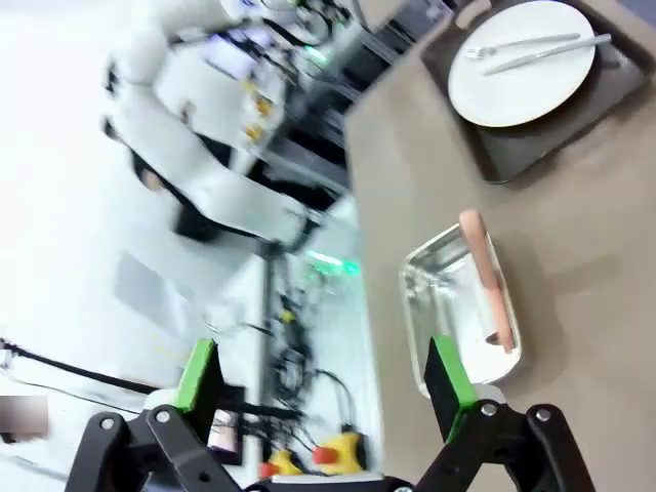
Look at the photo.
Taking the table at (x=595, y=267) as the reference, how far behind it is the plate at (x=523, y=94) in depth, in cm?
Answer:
12
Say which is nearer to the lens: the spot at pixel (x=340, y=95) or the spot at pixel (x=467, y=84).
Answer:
spot at pixel (x=467, y=84)
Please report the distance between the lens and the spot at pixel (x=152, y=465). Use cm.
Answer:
9
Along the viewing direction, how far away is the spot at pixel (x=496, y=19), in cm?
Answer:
49
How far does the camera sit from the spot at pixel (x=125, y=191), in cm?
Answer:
254
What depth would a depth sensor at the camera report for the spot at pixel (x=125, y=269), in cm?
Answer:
119
